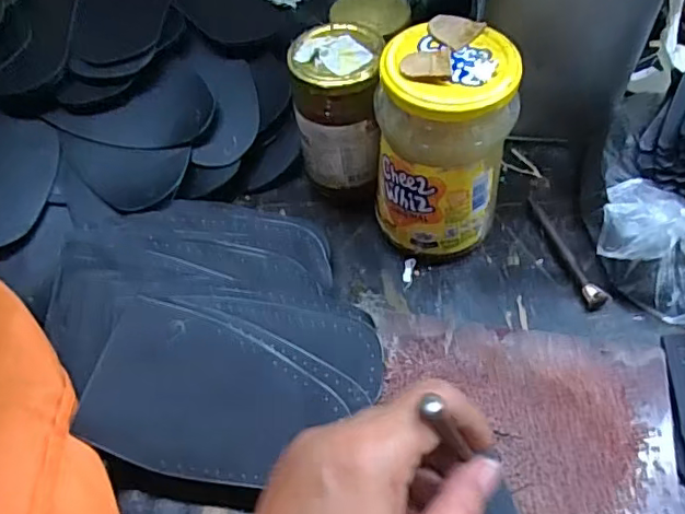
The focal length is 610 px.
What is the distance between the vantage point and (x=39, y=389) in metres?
0.316

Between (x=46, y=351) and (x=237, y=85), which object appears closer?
(x=46, y=351)

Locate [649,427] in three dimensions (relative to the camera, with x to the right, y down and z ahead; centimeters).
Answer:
(15.8, 8.8, 31.5)

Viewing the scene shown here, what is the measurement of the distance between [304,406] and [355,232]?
145mm

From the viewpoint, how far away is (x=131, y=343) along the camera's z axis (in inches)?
13.22

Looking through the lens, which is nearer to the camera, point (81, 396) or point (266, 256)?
point (81, 396)

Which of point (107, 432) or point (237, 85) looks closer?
point (107, 432)

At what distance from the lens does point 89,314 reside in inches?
13.82

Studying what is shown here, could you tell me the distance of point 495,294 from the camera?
0.389 m

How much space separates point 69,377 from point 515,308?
0.265 metres

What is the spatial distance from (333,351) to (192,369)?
0.078 meters

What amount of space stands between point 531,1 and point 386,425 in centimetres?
28.6

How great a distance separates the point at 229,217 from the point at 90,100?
5.96 inches

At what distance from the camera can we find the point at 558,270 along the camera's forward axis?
39.7 cm

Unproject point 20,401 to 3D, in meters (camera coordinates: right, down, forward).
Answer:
(-0.162, 0.073, 0.307)

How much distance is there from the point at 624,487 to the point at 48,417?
292 millimetres

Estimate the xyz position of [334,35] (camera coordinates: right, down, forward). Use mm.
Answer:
(-5, -134, 368)

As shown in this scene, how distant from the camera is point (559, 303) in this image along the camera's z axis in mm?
384

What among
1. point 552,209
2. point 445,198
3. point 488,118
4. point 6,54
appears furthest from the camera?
point 6,54

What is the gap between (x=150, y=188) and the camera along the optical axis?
17.21 inches

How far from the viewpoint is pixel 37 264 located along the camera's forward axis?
16.60 inches

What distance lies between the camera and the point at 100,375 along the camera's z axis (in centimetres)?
33.0

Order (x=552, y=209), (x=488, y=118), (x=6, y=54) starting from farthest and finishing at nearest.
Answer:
(x=6, y=54) > (x=552, y=209) > (x=488, y=118)
